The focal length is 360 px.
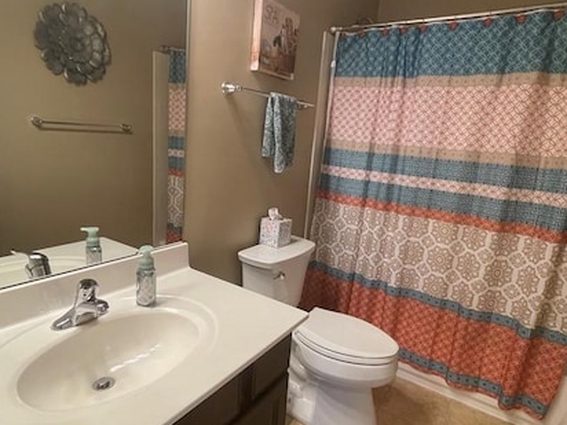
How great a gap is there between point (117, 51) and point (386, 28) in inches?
53.6

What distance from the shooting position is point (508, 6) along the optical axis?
2.00 m

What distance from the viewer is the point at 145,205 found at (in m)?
1.17

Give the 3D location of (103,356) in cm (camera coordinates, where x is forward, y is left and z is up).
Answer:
(92, 46, -37)

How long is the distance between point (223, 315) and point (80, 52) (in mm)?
788

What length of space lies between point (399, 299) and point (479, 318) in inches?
14.9

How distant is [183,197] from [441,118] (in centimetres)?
126

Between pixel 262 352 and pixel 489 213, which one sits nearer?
pixel 262 352

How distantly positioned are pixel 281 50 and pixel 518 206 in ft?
4.08

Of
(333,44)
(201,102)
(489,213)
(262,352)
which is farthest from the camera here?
(333,44)

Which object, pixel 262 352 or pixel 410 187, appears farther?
pixel 410 187

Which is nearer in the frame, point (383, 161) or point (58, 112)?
point (58, 112)

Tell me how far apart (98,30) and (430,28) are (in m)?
1.45

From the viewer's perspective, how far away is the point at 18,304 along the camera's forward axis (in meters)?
0.87

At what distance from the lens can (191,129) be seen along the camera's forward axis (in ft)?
4.16

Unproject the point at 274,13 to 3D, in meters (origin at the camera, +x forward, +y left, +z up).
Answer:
(1.46, 0.04, 0.81)

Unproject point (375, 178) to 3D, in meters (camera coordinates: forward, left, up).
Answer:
(1.93, -0.49, 0.18)

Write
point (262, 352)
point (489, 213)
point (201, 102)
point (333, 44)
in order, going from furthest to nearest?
point (333, 44), point (489, 213), point (201, 102), point (262, 352)

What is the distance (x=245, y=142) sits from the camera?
1.51 meters

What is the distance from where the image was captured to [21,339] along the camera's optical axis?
816 mm

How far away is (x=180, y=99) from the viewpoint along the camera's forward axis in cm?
119

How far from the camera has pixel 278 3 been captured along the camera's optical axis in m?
1.49

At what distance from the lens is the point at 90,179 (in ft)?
3.29
